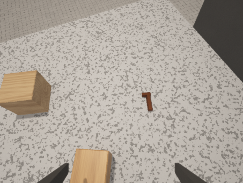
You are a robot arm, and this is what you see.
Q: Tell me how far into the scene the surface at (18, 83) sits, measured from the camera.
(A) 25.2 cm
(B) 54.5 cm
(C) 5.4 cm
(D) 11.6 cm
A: A
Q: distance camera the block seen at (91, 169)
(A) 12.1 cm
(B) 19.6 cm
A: B
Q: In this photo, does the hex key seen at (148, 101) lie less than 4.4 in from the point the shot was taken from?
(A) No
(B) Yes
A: A
